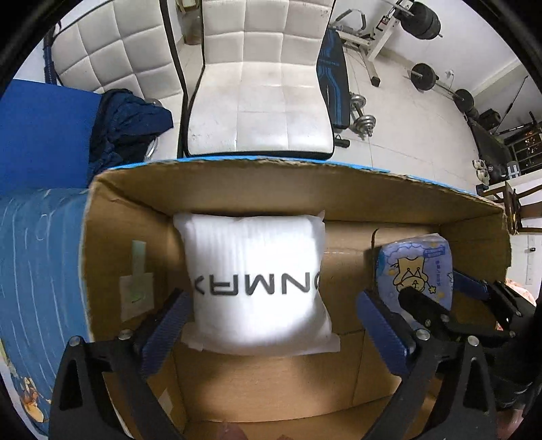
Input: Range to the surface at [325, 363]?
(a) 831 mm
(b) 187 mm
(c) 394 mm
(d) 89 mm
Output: (b)
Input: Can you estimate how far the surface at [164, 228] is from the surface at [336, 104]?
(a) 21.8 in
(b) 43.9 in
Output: (b)
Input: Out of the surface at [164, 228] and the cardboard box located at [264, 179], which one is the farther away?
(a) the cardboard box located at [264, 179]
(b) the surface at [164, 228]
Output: (b)
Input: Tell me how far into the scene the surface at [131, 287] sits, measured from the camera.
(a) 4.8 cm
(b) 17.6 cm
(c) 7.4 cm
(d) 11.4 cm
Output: (d)
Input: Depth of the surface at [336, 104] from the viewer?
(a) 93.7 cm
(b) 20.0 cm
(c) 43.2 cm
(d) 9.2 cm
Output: (a)
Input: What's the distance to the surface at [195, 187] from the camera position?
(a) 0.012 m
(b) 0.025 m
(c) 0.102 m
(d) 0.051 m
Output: (c)
